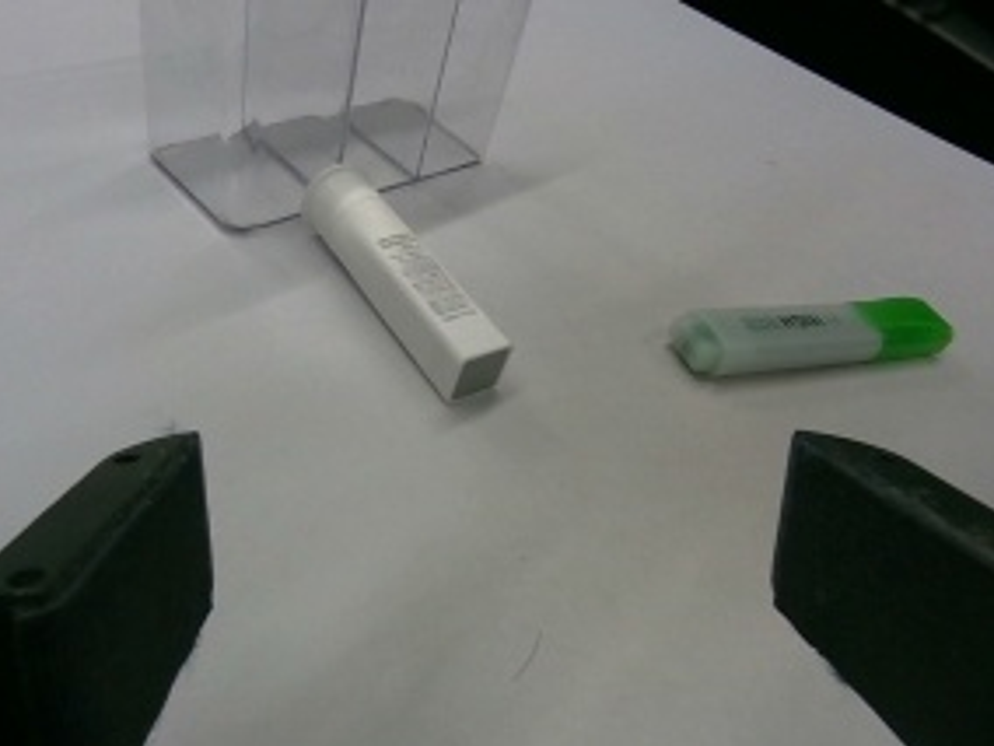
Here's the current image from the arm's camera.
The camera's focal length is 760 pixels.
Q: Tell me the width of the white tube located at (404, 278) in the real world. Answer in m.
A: approximately 0.022 m
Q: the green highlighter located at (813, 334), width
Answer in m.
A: approximately 0.023 m
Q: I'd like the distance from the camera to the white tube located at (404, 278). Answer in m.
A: approximately 0.227 m
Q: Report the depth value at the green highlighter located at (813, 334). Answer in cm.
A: approximately 26.6 cm
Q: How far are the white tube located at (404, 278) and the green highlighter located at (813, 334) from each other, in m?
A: approximately 0.148 m
